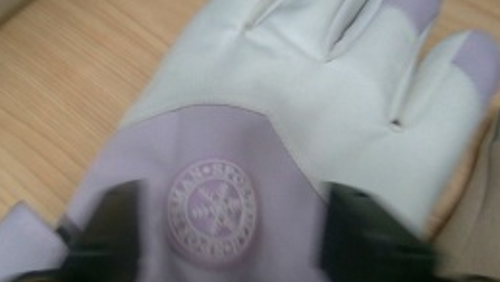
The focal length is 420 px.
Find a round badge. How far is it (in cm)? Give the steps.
Pixel: (213, 213)
Opposite edges: (212, 159), (212, 263)
Span in pixels = 263 - 159 = 104 px
True span ≈ 2.4 cm
Depth = focal length * true span / span in pixels = 420 * 2.4 / 104 = 9.7 cm
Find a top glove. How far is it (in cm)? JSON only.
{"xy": [265, 159], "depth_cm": 9.9}
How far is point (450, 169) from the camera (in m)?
0.11
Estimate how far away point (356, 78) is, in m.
0.11
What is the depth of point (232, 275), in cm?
9.1
